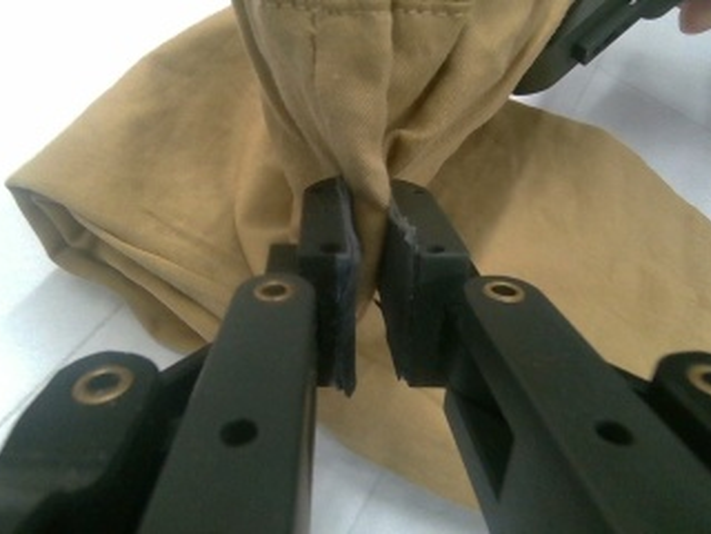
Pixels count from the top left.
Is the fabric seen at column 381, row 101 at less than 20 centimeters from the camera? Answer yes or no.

yes

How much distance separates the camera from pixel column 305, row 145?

9.9 centimeters

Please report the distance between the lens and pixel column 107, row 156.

12.9 centimeters

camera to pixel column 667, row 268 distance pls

19.9 centimeters

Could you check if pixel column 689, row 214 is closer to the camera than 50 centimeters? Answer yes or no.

yes

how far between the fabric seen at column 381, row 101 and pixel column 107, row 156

8.3 centimeters

